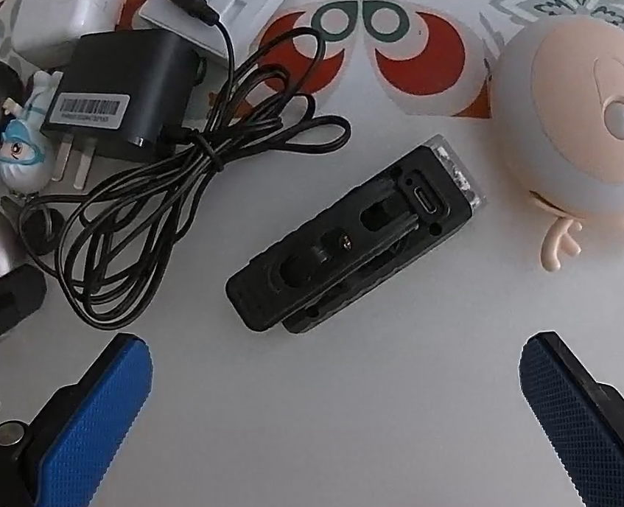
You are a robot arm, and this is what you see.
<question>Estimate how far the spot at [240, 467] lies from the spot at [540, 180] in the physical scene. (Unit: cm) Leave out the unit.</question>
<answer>14.1</answer>
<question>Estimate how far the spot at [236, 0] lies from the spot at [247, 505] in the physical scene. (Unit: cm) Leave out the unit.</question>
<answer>18.5</answer>
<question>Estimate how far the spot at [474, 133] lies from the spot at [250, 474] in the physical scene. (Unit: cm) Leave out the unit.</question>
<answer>14.6</answer>
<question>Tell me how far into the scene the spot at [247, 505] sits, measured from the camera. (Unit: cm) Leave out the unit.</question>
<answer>15.2</answer>
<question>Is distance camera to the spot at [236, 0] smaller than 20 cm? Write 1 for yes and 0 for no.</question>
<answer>1</answer>
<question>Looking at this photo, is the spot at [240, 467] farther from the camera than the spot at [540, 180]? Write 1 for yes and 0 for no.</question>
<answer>1</answer>
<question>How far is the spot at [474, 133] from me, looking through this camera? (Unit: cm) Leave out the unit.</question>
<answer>14.5</answer>
